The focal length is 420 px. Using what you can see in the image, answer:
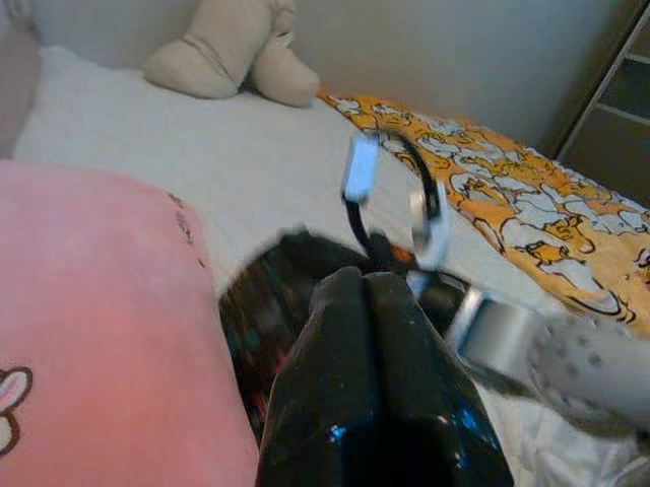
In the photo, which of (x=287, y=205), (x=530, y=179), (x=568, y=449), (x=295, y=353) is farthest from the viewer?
(x=530, y=179)

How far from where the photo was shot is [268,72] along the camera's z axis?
3.817ft

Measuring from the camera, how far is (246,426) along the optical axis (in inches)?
10.25

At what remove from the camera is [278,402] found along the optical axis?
0.227ft

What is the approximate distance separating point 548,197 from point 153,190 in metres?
1.018

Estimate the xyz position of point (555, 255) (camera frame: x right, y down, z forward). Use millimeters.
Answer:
(439, 19, 801)

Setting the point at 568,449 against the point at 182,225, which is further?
the point at 568,449

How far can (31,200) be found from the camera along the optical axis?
319 millimetres

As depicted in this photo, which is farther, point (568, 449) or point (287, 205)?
point (287, 205)

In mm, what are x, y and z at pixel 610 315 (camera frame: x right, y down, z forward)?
(443, 110, 647)

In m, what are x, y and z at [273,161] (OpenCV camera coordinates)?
(-0.110, -0.169, 0.841)

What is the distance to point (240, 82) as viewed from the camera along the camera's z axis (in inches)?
45.35

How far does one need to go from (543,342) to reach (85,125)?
819 millimetres

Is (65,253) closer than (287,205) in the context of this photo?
Yes

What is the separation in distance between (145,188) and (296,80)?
2.864 ft

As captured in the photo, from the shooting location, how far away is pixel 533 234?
858 millimetres

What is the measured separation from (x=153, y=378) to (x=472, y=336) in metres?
0.200

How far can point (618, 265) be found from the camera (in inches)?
33.13

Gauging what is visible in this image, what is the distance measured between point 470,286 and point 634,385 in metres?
0.104

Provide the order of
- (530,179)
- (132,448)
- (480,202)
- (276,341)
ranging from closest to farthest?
(132,448) → (276,341) → (480,202) → (530,179)

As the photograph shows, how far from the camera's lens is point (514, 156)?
1378 millimetres

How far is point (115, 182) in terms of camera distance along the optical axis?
393mm

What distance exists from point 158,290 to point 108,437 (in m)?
0.110
